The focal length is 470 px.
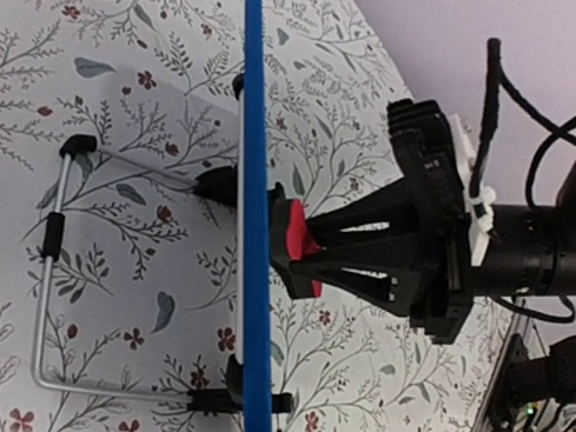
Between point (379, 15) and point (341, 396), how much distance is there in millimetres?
642

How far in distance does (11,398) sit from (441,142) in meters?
0.24

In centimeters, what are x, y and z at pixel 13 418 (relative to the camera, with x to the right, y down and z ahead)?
(-13.5, 10.1, 19.1)

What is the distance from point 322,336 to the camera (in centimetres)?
37.0

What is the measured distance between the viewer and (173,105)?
348 mm

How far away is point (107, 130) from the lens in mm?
296

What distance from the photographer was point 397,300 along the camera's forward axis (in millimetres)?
272

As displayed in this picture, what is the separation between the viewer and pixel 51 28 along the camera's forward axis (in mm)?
289

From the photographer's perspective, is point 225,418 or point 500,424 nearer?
point 225,418

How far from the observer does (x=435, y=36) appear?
71.6 centimetres

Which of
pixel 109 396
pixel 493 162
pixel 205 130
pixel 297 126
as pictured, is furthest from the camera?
pixel 493 162

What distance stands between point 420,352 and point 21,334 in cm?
38.4

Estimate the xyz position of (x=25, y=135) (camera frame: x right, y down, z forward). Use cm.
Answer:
(-15.8, -4.9, 25.1)

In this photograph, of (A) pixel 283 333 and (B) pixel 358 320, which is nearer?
(A) pixel 283 333

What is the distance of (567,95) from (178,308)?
2.143 feet

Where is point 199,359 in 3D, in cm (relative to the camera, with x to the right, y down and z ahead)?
(-5.5, 9.1, 28.4)

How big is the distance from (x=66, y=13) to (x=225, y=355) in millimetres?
274

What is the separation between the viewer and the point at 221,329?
305mm

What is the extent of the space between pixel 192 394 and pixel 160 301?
6.1 cm

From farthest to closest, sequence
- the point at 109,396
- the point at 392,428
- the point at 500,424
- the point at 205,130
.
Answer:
the point at 500,424 > the point at 392,428 > the point at 205,130 > the point at 109,396

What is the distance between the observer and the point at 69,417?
212 millimetres

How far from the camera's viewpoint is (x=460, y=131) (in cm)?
19.9
